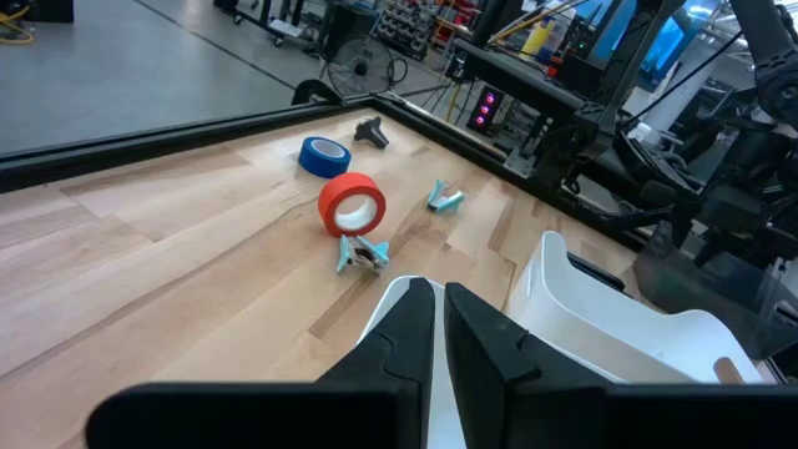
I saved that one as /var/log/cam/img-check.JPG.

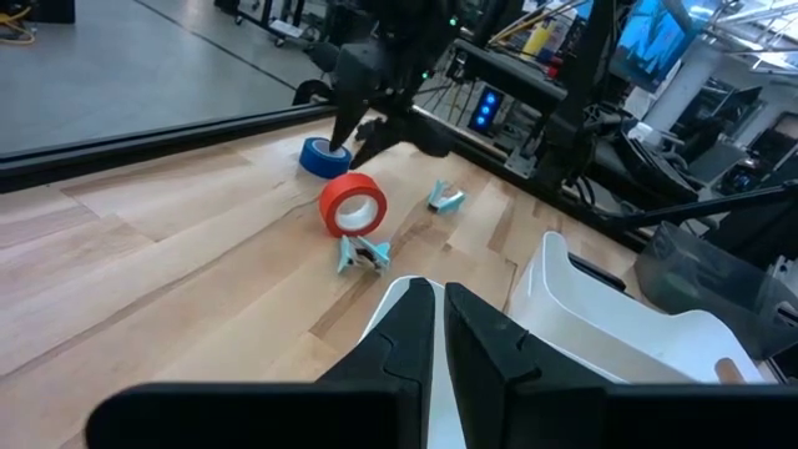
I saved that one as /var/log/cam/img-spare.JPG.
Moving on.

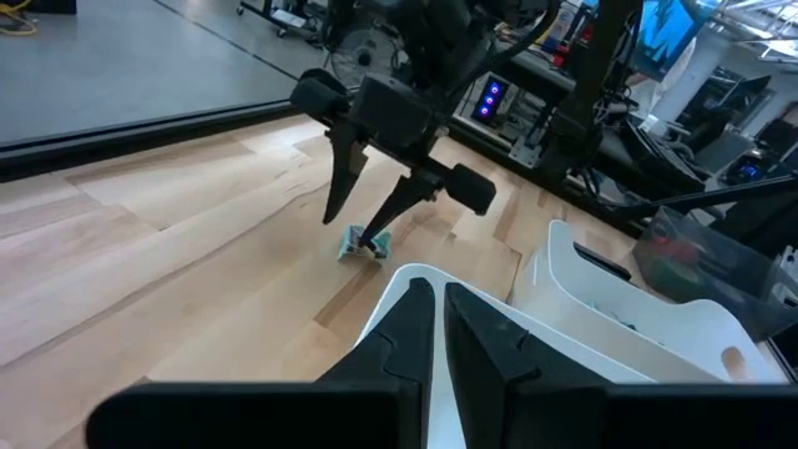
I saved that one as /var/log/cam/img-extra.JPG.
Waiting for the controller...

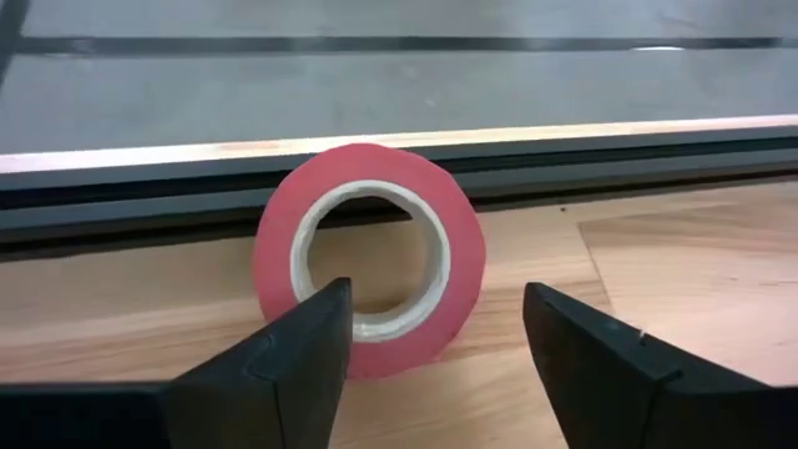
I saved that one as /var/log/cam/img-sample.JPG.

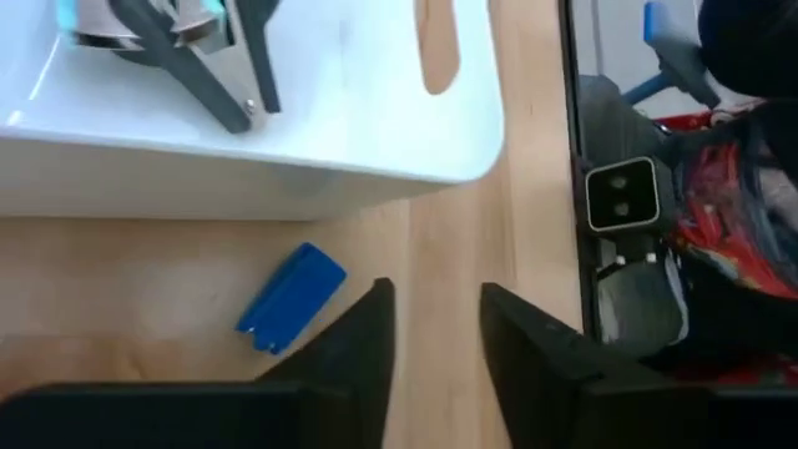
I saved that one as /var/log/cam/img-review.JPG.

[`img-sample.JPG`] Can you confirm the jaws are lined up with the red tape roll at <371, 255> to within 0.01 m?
no
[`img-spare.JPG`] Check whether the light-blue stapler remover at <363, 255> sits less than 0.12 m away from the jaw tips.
no
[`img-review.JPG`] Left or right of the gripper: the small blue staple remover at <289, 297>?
Confirmed: left.
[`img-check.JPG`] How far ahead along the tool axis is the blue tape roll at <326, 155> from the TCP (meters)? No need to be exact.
Roughly 0.38 m.
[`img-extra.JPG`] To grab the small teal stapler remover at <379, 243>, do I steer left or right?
Easy: left.
